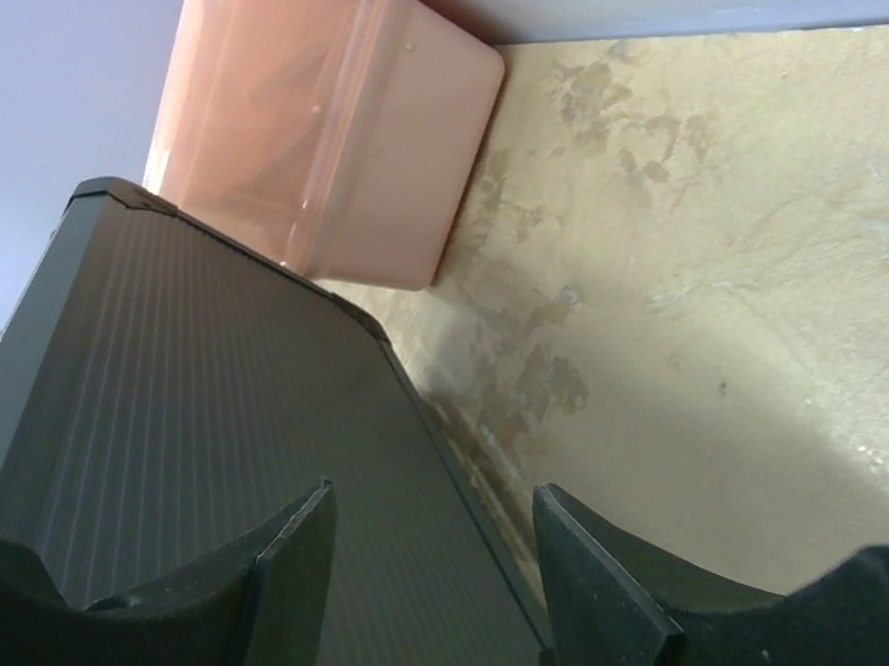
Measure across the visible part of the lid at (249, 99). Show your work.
Actual size ≈ 11.4 cm
Opposite edges: (167, 76), (348, 127)
Apparent size = √((348 − 167)² + (127 − 76)²) = 188 px
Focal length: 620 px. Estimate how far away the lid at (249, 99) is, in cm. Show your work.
Depth = focal length × actual size / apparent size = 620 × 11.4 / 188 = 37.6 cm
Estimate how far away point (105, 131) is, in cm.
72.8
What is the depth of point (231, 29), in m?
0.364
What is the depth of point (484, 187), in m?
0.450
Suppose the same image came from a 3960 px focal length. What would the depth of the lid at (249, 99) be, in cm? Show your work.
Depth = focal length × actual size / apparent size = 3960 × 11.4 / 188 = 240.1 cm
